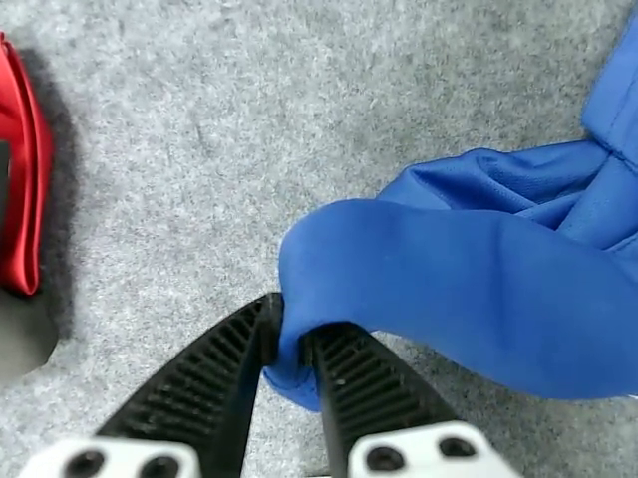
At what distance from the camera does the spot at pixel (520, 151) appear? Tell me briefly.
I'd estimate 17.7cm.
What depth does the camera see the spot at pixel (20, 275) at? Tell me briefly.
Depth: 19.4cm.
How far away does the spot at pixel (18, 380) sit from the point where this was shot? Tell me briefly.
Close to 22.6cm.
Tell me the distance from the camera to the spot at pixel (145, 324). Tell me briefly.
21.8cm.
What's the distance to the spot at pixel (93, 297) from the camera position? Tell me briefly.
Depth: 21.8cm.
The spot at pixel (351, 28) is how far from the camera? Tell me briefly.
The depth is 19.5cm.
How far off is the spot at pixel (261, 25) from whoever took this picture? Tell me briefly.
19.8cm or so.
